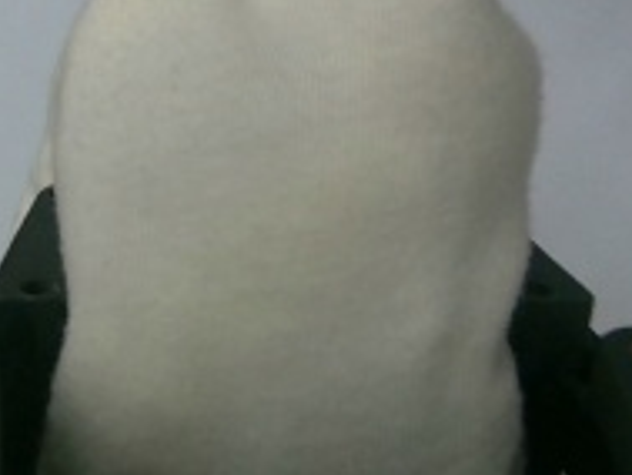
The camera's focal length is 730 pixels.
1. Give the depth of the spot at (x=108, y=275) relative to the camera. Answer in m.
roughly 0.070 meters
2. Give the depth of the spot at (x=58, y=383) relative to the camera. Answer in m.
roughly 0.073 meters
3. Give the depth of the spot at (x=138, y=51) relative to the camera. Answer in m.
roughly 0.068 meters
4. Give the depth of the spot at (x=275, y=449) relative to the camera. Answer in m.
roughly 0.070 meters
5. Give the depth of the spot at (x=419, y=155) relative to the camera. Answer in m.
roughly 0.069 meters
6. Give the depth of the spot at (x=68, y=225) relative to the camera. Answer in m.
roughly 0.072 meters
